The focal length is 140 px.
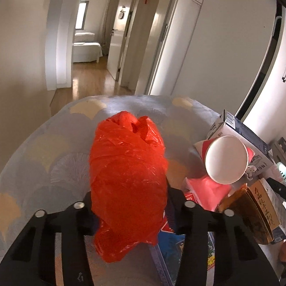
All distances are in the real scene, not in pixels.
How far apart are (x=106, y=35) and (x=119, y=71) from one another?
2.303 metres

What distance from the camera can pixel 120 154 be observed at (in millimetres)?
91

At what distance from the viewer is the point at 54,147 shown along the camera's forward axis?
14.8cm

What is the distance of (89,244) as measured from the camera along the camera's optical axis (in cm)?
8.9

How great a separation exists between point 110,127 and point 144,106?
0.162 meters

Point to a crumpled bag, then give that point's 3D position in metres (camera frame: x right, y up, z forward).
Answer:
(129,176), at (-0.009, -0.021, 0.082)

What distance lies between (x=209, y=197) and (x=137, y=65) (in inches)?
78.32

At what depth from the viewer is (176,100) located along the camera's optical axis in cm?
30.5

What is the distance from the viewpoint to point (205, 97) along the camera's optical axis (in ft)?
2.357

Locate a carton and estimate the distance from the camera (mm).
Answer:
(243, 134), 173 mm

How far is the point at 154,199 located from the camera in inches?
3.13

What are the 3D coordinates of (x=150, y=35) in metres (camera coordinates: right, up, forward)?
(0.072, 0.822, 0.798)

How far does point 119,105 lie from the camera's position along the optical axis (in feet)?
0.766

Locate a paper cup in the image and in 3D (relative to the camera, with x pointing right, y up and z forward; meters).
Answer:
(226, 159), at (0.092, -0.018, 0.127)

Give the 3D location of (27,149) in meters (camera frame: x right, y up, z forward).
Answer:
(-0.155, -0.008, 0.134)

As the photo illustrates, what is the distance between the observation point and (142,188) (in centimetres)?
8.1

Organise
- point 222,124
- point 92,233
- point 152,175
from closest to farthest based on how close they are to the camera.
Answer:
point 92,233, point 152,175, point 222,124

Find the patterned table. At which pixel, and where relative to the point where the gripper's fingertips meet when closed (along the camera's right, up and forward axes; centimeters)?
(32, 158), offset (-13.2, 1.8, -0.2)

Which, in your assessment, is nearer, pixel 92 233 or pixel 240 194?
pixel 92 233

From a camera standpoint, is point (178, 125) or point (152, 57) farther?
point (152, 57)

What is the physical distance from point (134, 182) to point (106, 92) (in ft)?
6.672
